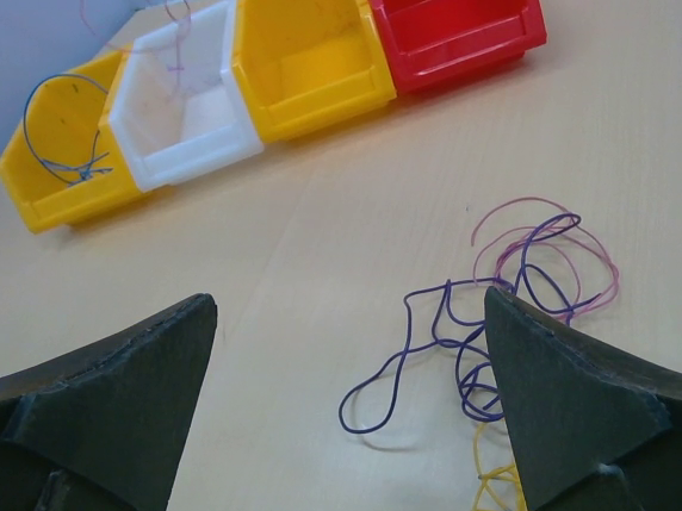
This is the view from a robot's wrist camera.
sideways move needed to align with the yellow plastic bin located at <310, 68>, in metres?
0.049 m to the left
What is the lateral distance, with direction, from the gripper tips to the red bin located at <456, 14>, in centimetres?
9.6 cm to the right
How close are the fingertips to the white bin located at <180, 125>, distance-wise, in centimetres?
42.6 cm
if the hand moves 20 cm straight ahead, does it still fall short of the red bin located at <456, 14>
Yes
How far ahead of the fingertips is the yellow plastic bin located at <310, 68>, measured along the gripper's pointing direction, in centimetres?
36.8 cm
